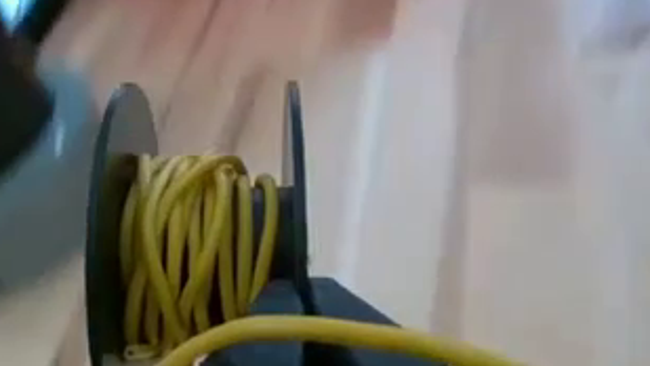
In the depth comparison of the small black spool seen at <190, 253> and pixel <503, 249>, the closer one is the small black spool seen at <190, 253>.
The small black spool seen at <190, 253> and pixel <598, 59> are 283mm apart.
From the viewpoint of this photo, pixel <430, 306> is 273mm away.
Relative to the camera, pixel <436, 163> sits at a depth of 327mm.
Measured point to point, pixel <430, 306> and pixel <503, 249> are 39mm apart.
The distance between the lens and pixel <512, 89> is 350mm.
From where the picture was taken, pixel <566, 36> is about 368mm away.
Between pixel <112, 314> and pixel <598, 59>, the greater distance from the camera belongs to pixel <598, 59>.
